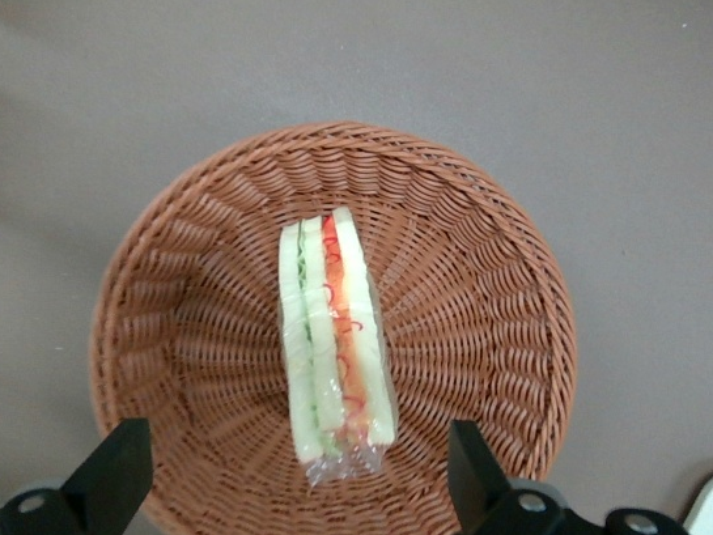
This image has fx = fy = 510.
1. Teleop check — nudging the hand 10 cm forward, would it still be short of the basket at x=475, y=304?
Yes.
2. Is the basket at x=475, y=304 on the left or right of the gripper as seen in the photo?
right
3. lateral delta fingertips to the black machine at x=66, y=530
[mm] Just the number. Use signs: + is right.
-40
